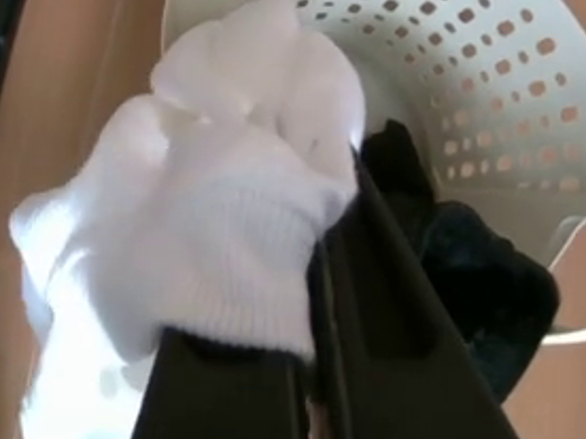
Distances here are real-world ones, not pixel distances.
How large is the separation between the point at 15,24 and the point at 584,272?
0.841 m

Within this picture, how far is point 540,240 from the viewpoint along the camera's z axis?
2.253ft

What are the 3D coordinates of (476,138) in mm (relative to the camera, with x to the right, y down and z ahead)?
(215, -95, 825)

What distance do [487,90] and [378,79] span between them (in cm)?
17.5

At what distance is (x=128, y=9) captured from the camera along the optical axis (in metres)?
0.878

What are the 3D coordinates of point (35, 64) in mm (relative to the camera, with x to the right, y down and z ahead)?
(-327, -197, 842)

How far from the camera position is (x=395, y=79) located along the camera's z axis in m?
0.906

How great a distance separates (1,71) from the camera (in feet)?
2.672

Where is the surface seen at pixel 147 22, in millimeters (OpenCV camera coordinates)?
(-190, -259, 880)

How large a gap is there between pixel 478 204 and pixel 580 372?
13.53 inches

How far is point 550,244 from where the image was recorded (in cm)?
66.6

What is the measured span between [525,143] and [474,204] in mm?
103

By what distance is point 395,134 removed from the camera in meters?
0.913

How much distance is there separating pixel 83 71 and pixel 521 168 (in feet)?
1.762

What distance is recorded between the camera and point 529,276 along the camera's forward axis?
56.4 cm

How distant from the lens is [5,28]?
2.648 ft

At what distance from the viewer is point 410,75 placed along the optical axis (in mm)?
887
